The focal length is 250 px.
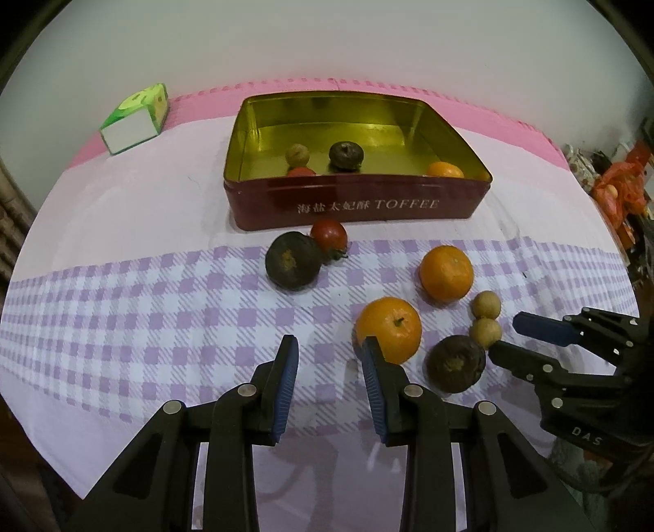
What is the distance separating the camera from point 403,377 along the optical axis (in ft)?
0.28

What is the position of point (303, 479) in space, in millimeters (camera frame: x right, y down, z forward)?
(-14, 123, 115)

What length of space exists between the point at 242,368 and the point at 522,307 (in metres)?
0.24

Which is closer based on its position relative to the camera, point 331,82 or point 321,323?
point 321,323

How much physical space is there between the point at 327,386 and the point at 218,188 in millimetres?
201

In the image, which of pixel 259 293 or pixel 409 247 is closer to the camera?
pixel 259 293

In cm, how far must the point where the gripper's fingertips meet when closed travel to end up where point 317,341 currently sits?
3.0

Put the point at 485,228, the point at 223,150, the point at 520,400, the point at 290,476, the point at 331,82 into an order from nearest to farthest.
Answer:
the point at 290,476
the point at 520,400
the point at 485,228
the point at 223,150
the point at 331,82

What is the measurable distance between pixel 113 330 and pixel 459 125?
21.67 inches

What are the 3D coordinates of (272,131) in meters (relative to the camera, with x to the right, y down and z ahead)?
(-0.069, -0.184, 0.275)

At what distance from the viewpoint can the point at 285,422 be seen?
0.253 ft

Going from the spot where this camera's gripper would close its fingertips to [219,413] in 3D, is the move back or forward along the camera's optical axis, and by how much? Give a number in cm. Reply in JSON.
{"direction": "back", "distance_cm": 6.7}

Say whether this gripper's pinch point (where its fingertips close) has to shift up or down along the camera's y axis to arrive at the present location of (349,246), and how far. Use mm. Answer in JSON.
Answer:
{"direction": "up", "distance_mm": 58}

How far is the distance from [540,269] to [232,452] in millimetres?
288

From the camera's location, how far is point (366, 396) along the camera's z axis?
144 mm

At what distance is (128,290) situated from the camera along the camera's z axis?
163 mm

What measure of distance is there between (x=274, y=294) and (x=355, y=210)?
91 mm

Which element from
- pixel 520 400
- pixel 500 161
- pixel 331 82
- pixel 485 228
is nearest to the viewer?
pixel 520 400

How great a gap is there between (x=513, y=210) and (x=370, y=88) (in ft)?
1.11

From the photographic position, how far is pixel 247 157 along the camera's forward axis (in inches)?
9.67

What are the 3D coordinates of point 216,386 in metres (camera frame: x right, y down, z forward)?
(-0.071, 0.071, 0.139)

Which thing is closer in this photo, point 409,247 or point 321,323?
point 321,323

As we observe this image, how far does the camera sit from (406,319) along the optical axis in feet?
0.45

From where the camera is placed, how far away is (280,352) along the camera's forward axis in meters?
0.10

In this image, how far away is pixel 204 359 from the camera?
146 mm

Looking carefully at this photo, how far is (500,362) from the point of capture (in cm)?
13.1

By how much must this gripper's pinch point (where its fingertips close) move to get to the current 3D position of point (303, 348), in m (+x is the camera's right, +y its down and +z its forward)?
(-0.015, 0.012, 0.026)
